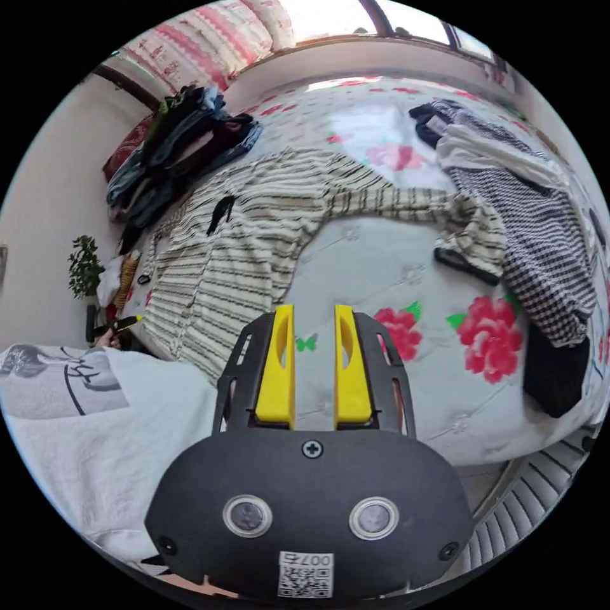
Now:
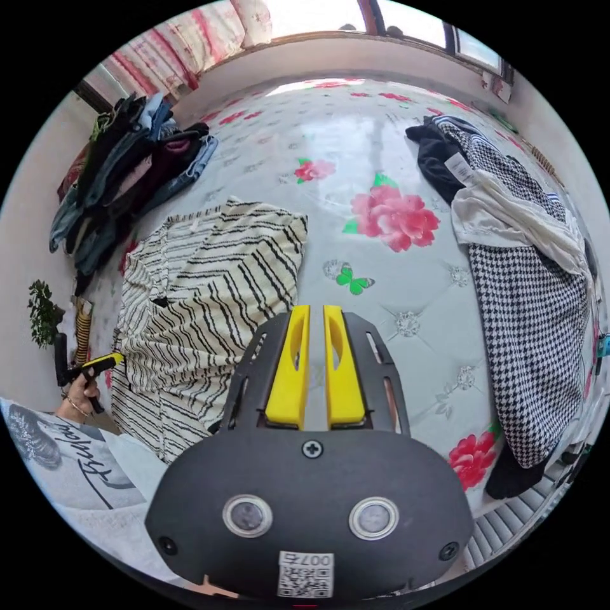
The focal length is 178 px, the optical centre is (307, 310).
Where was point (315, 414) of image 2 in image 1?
[340, 262]
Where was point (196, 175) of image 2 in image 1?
[249, 147]
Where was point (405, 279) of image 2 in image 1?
[402, 185]
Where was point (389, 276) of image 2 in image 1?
[390, 184]
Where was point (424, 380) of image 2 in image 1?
[424, 241]
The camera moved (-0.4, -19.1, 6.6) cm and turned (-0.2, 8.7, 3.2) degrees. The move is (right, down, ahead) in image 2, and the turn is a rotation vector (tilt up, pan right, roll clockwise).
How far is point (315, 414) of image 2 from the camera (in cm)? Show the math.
Same point in image 1: (340, 262)
Lens distortion: too large to triangulate
Depth ≈ 18.7 cm
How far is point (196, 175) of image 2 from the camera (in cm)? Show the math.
Same point in image 1: (249, 147)
Lens distortion: too large to triangulate
Depth ≈ 33.2 cm
